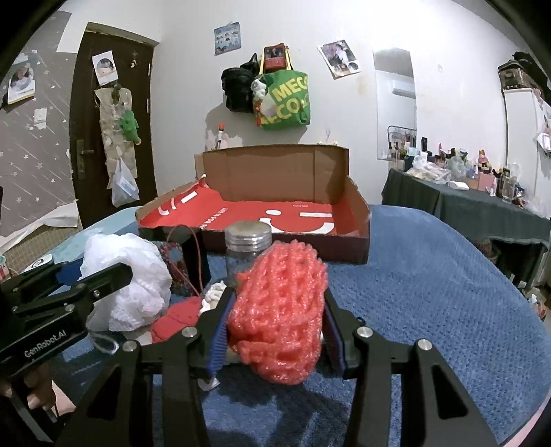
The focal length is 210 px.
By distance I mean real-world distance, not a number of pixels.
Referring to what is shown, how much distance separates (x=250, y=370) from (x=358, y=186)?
137.6cm

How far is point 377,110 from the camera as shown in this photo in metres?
1.057

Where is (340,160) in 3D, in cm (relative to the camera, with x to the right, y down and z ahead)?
(14.4, -17.4, 43.2)

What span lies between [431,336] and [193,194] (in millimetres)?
504

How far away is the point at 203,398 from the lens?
0.106 m

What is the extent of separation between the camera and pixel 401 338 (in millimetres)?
142

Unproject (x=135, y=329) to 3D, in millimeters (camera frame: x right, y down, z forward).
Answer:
(-124, 80, 144)

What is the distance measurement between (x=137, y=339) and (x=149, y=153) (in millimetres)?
1783

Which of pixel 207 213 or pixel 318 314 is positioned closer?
pixel 318 314

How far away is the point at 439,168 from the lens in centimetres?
78.5

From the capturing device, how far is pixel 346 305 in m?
0.189

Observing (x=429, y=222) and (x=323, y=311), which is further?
(x=429, y=222)

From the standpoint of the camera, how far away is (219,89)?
3.839 feet

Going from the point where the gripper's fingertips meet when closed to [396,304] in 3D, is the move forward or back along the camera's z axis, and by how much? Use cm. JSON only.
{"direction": "forward", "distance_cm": 5.2}

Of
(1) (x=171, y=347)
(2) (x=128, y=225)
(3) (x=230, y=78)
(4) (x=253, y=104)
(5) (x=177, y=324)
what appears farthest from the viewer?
(4) (x=253, y=104)

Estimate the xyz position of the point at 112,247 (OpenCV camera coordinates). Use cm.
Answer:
(-12.7, 0.7, 12.8)

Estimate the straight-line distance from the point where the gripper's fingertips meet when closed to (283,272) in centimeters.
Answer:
3.1

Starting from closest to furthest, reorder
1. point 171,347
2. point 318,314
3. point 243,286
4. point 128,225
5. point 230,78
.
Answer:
1. point 171,347
2. point 318,314
3. point 243,286
4. point 128,225
5. point 230,78

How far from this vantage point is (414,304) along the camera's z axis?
0.578 ft

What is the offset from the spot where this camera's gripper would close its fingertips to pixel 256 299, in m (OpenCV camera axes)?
(-0.010, -0.010, -0.040)

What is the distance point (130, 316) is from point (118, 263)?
0.042 m

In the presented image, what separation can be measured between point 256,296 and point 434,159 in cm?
142.0

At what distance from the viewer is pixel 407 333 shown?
14.6 cm

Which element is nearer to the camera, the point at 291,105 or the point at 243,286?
the point at 243,286

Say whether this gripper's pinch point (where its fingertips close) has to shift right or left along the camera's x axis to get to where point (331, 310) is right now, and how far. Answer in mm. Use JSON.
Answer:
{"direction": "right", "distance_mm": 24}

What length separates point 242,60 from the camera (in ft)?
3.449

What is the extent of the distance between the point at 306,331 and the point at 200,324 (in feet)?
0.146
